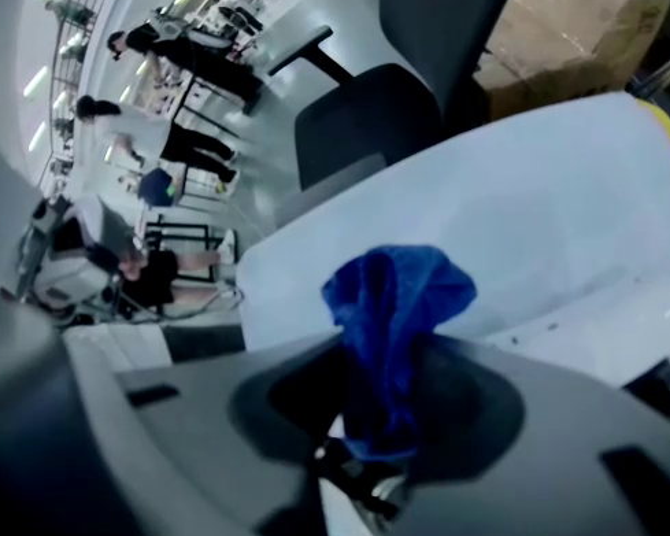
Q: Say the depth of the cloth at (392, 310). A rough figure will do. Spell it out.
A: Nine centimetres
Q: Say the depth of the spot at (461, 140). A rough figure will do. Spell it out.
A: Fourteen centimetres
Q: Say the depth of the table cover at (552, 217). A rough figure will do. Spell it out.
A: Ten centimetres
